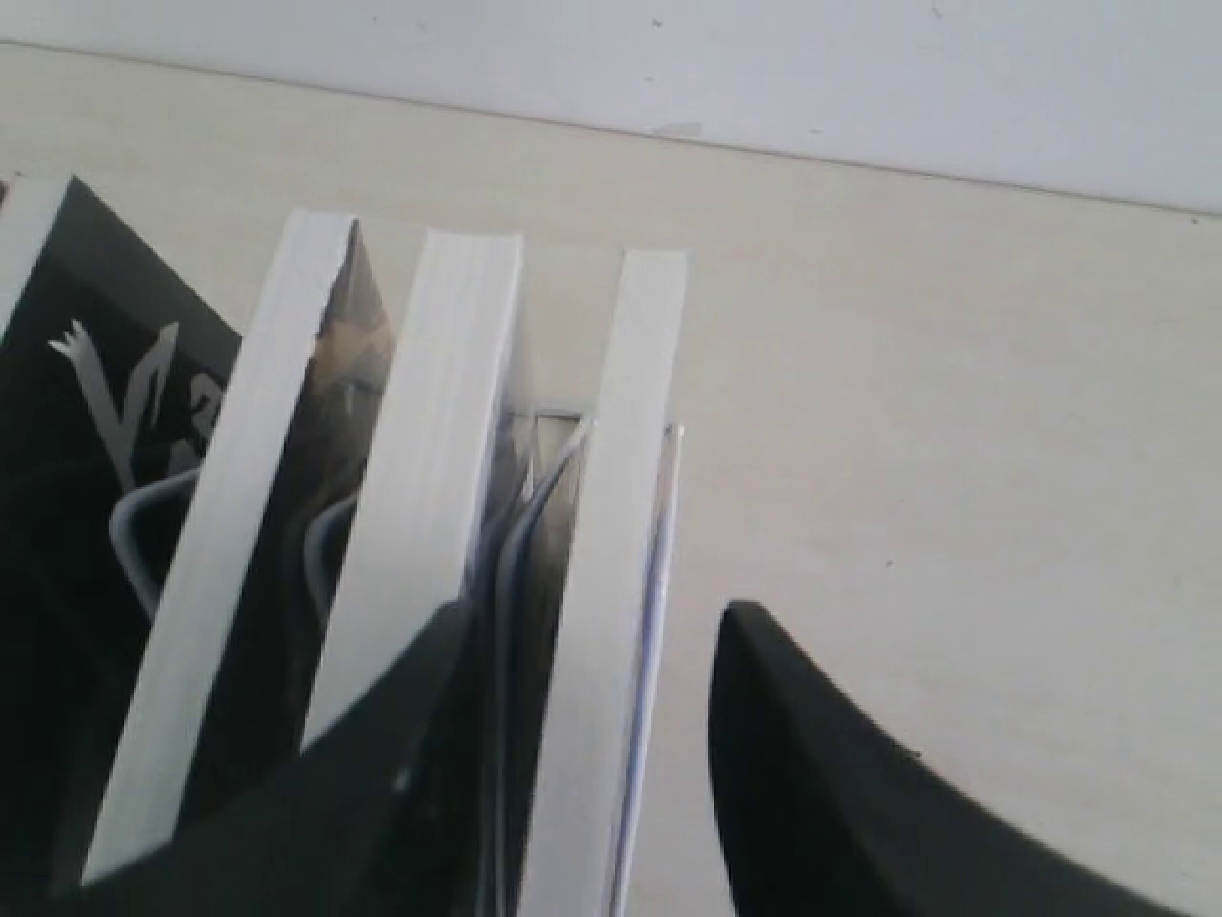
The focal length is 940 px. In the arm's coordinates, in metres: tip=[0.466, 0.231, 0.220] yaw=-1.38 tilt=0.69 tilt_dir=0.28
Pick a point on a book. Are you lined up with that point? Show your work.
Book: pixel (117, 358)
Going straight down, the gripper lands at: (610, 678)
Offset right in the image: about -0.101 m
Offset up in the image: about 0.062 m
Image right, in the arm's axes = (cos(yaw), sin(yaw)) = (cos(-1.38), sin(-1.38)) = (0.190, -0.982)
Image up, in the arm's axes = (-sin(yaw), cos(yaw)) = (0.982, 0.190)
Move = offset right * image right + offset up * image up = -0.101 * (0.190, -0.982) + 0.062 * (0.982, 0.190) = (0.042, 0.111) m
New position = tip + move = (0.466, 0.231) + (0.042, 0.111) = (0.508, 0.342) m
Length of the move = sqrt(0.042^2 + 0.111^2) = 0.119 m
Lined up (within 0.02 m)? 0.119 >= 0.02, so no
